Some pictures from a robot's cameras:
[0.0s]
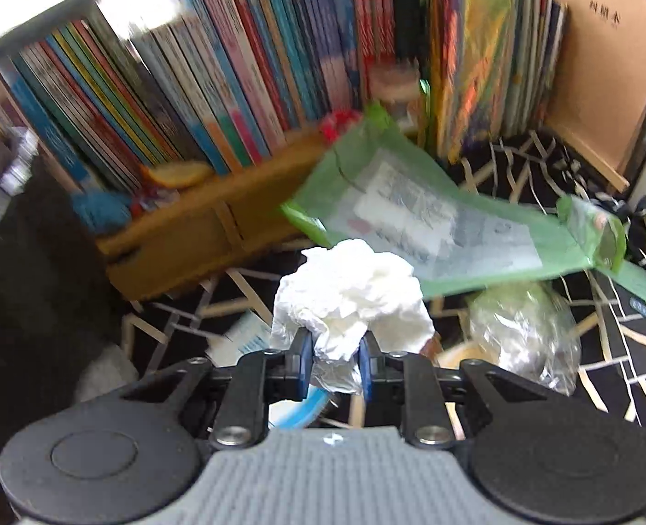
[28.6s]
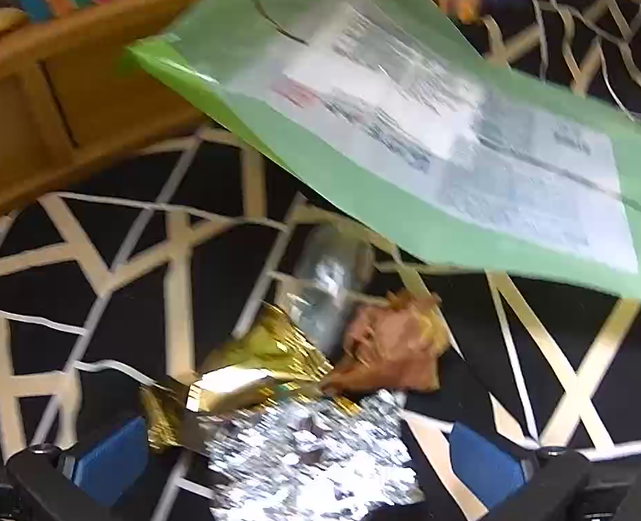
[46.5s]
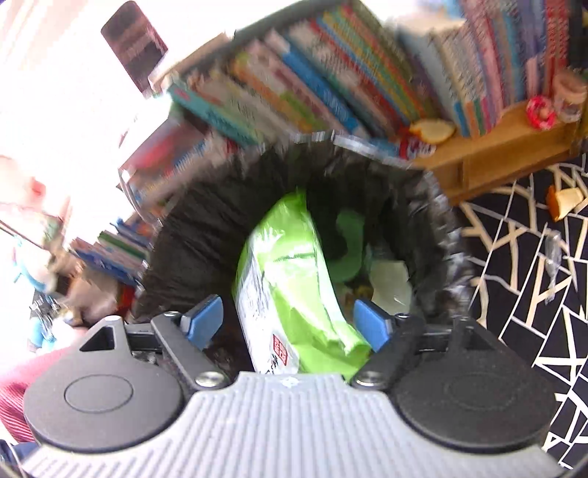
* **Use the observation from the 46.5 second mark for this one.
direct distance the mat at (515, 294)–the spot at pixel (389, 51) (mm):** 330
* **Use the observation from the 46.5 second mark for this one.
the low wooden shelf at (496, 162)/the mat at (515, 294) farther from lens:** low wooden shelf
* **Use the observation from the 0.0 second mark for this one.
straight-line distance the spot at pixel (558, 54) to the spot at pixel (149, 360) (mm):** 577
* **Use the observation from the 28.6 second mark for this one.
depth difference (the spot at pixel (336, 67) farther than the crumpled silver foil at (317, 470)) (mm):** 85
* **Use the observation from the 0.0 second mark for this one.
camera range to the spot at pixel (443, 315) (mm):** 289
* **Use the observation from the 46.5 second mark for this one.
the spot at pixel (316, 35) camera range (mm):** 226
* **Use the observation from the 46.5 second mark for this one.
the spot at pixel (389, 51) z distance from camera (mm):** 239
